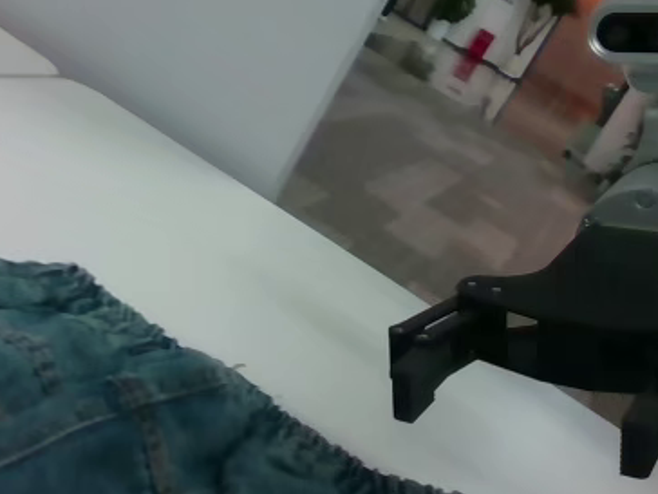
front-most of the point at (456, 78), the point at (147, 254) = The point at (147, 254).
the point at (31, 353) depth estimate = 46cm.
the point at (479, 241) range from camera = 403cm.
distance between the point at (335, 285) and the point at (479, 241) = 330cm.
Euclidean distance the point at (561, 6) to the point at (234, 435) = 556cm.
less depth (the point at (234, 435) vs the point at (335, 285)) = The point at (234, 435).
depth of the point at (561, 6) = 575cm.
